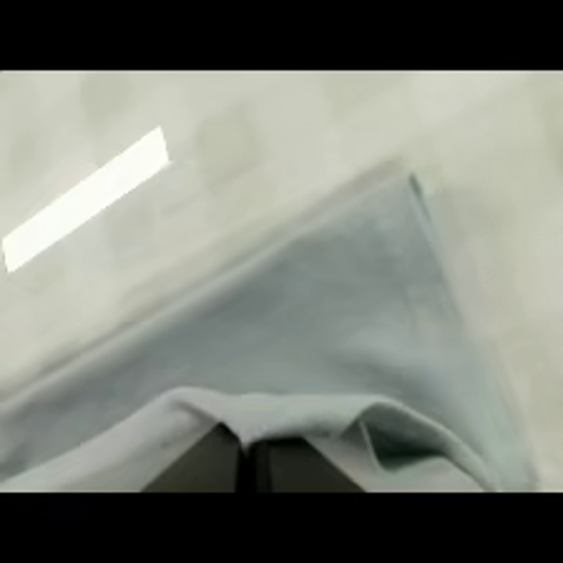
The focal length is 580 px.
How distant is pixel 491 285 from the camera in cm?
23.4

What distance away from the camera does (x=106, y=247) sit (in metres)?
0.361

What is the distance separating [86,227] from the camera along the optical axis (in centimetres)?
37.3

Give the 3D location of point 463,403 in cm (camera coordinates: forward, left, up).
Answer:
(23.6, -9.0, -3.7)

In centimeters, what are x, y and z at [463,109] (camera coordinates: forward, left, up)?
(24.6, -9.3, 8.7)

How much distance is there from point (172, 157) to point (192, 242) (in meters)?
0.054

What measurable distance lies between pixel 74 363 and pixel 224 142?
16.6 centimetres

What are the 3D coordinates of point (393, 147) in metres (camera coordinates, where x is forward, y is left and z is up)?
(0.262, -0.068, 0.075)

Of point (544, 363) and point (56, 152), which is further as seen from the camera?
point (56, 152)

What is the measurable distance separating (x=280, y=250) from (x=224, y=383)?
0.076 m

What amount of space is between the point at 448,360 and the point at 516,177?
0.258 ft

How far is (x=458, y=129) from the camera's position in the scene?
24.6cm

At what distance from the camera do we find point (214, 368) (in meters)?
0.307

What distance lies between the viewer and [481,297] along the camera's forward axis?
237mm

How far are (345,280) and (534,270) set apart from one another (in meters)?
0.079

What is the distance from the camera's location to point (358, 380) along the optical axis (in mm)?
261

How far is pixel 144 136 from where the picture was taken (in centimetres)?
34.8

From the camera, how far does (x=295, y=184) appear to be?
0.288 metres

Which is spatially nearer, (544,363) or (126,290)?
(544,363)
